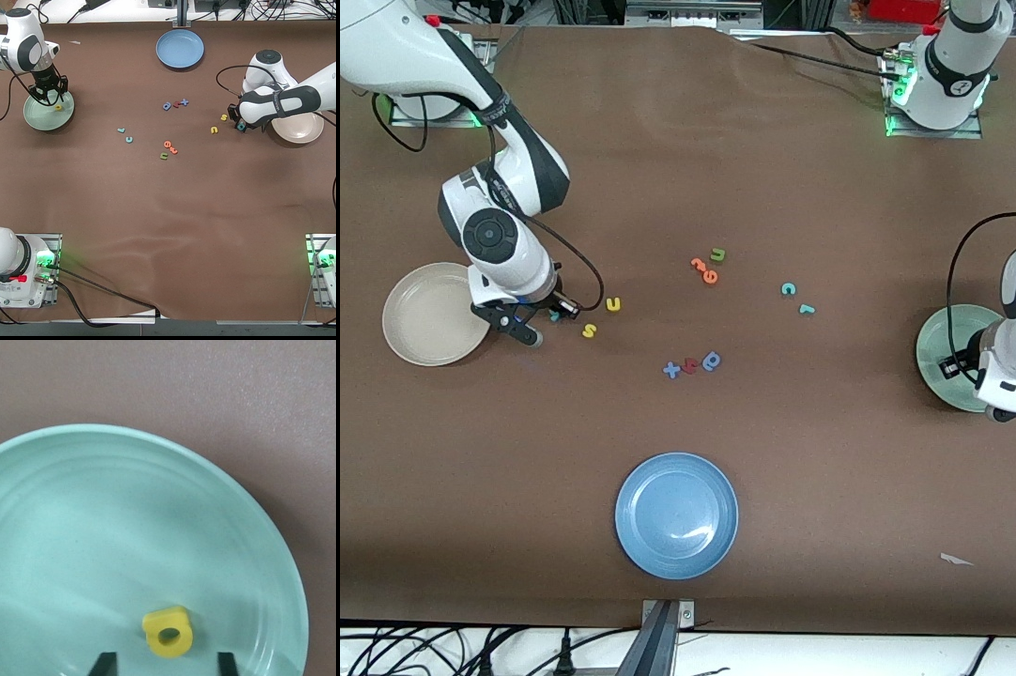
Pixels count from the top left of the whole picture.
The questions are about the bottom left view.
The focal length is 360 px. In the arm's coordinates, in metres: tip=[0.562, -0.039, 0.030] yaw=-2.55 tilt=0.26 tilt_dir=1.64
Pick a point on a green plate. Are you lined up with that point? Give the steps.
Green plate: pixel (30, 551)
Spot straight below the gripper: (172, 648)
Gap right in the image ≈ -0.077 m
Gap up in the image ≈ 0.045 m
Image right, in the arm's axes = (cos(yaw), sin(yaw)) = (cos(-2.55), sin(-2.55)) = (-0.830, -0.558)
Image up, in the arm's axes = (-sin(yaw), cos(yaw)) = (0.558, -0.830)
Move = gap right * image right + gap up * image up = -0.077 * (-0.830, -0.558) + 0.045 * (0.558, -0.830) = (0.089, 0.006) m
New position = tip + move = (0.562, -0.039) + (0.089, 0.006) = (0.651, -0.033) m
Distance to move = sqrt(0.089^2 + 0.006^2) = 0.089 m
Lined up (within 0.02 m)? 0.089 >= 0.02, so no
